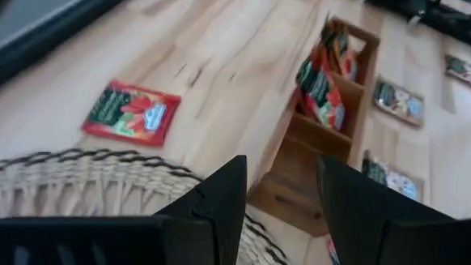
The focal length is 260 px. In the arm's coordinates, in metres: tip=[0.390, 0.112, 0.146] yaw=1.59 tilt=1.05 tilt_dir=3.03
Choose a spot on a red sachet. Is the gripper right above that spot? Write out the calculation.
Red sachet: pixel (131, 114)
Spot straight below the gripper: (232, 250)
Error right in the image ~ -0.112 m
Error up in the image ~ 0.113 m
Image right, in the arm's axes = (cos(yaw), sin(yaw)) = (cos(1.59), sin(1.59)) = (-0.019, 1.000)
Image up, in the arm's axes = (-sin(yaw), cos(yaw)) = (-1.000, -0.019)
Move = error right * image right + error up * image up = -0.112 * (-0.019, 1.000) + 0.113 * (-1.000, -0.019) = (-0.111, -0.114) m
Target = tip + move = (0.390, 0.112) + (-0.111, -0.114) = (0.279, -0.002) m
Distance to move = sqrt((-0.111)**2 + (-0.114)**2) = 0.159 m
Lined up (within 0.02 m)? 0.159 >= 0.02, so no
